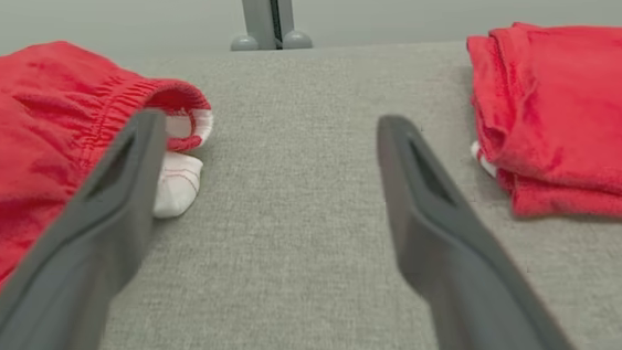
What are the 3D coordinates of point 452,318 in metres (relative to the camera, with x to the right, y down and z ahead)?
(0.019, 0.019, 0.076)

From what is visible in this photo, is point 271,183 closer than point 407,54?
Yes

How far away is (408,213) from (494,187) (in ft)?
0.610

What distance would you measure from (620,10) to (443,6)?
20.5 centimetres

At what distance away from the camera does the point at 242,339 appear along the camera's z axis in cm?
20.7

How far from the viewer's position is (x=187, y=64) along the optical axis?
1.307 feet

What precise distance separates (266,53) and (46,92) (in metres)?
0.215

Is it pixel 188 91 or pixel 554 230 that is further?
pixel 188 91

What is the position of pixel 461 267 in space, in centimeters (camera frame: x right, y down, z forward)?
(2.0, 1.2, 7.7)

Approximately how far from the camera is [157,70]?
1.290ft

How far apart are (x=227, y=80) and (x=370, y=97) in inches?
4.07

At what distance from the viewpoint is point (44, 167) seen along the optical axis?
187 mm

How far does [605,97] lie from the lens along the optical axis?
10.54 inches

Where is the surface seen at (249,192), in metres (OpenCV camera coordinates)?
(-0.031, 0.008, 0.266)

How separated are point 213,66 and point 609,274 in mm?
279

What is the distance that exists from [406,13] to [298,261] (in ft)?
1.662

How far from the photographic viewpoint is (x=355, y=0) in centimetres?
65.5

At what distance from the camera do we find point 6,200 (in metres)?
0.179

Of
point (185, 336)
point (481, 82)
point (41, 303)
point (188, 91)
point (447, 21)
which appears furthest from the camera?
point (447, 21)

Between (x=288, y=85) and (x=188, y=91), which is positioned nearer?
(x=188, y=91)

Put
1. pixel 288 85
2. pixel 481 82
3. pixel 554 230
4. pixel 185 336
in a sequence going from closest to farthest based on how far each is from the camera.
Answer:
1. pixel 185 336
2. pixel 554 230
3. pixel 481 82
4. pixel 288 85

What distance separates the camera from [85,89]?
0.223 meters

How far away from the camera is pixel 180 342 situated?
8.16 inches
